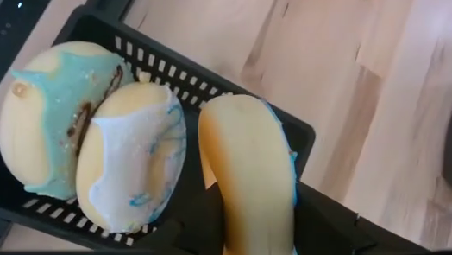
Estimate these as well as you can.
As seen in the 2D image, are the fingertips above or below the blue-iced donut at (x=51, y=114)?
The fingertips appear below the blue-iced donut at (x=51, y=114) in the 2D image.
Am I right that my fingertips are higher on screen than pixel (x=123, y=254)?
Yes.
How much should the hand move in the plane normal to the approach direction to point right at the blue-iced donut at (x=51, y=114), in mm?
You'd move 86 mm left and 27 mm up.
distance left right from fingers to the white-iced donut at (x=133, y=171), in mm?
My estimate is 57 mm left.
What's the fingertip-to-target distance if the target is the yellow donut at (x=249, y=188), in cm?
About 2.6 cm.
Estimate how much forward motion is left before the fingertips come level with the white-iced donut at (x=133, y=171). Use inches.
Roughly 0.8 in ahead of the tips.
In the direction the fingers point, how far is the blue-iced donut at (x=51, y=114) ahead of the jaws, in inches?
0.6 in forward.
